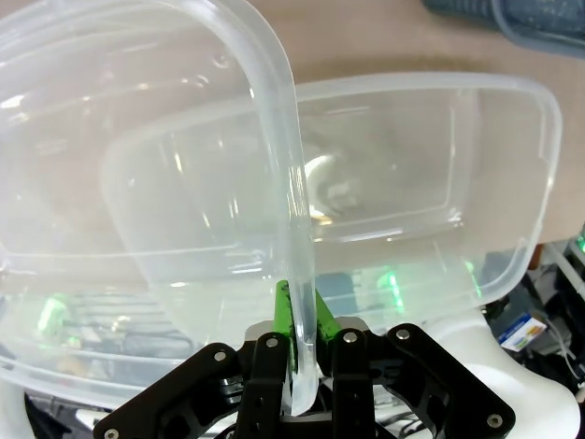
From the look of it, point [430, 24] is 9.2 inches from the camera.
Depth comparison of point [346, 42] and point [543, 329]: the farther is point [543, 329].
For point [298, 233] versus point [101, 288], the deeper object is point [101, 288].
Going straight from point [298, 233] to point [430, 24] covers 8.9 inches.
The camera's distance to point [139, 233] is greater than its distance to point [219, 379] by 6.8 inches.
Taking depth into account, point [139, 233] and point [543, 329] are 68.1 inches apart.
The direct distance between point [101, 288] and point [219, 379] works out to 9.6 inches.
